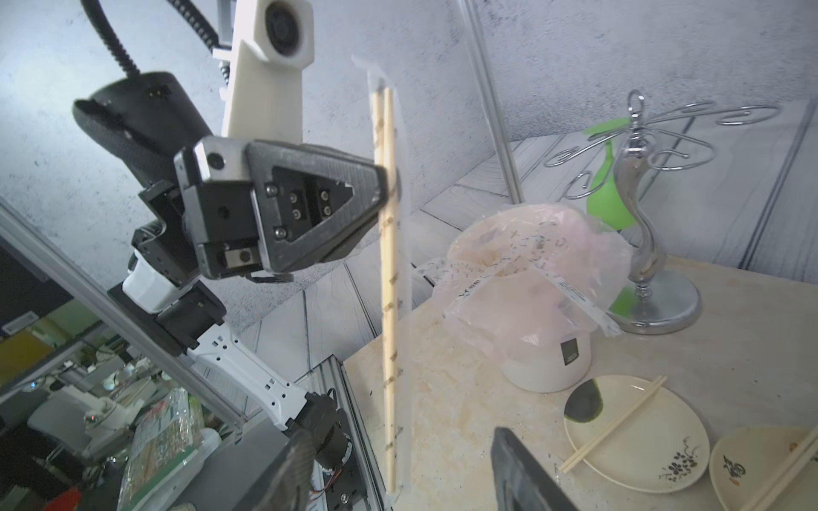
Measured only along the gripper's pointing direction, how far away from the fingertips is the larger plate near (652,456)?
(A) 257mm
(B) 157mm
B
Say whether the larger plate near (652,456) is left of the gripper.
(A) No
(B) Yes
A
What up/down adjustment of the end effector, in its own frame, centers it on the larger plate near (652,456)?
(A) up: 254mm
(B) down: 254mm
B
